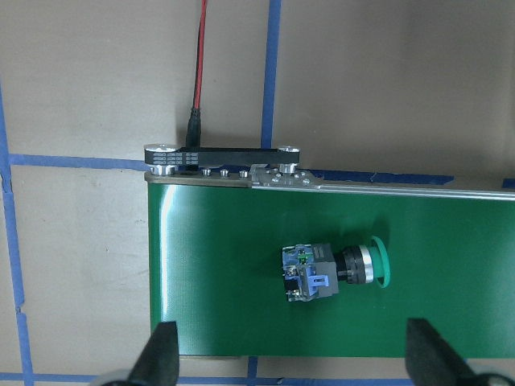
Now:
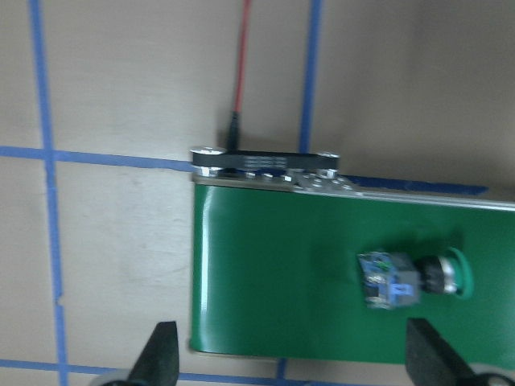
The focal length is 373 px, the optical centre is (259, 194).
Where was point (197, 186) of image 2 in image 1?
moved
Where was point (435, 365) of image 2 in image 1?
on the gripper
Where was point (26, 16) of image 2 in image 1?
out of view
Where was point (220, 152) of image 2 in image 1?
moved
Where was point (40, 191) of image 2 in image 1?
out of view
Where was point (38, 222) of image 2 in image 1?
out of view
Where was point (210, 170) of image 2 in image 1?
moved
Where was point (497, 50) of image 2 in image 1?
out of view
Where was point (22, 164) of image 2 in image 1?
out of view
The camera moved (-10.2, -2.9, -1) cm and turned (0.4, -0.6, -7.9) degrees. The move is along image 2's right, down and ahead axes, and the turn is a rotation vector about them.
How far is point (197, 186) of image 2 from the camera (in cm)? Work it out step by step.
Match in image 1: it moved, so can't triangulate
Estimated depth: about 29.1 cm
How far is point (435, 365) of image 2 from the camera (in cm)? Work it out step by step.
Match in image 1: it moves with the camera, so can't triangulate
Estimated depth: about 11.8 cm
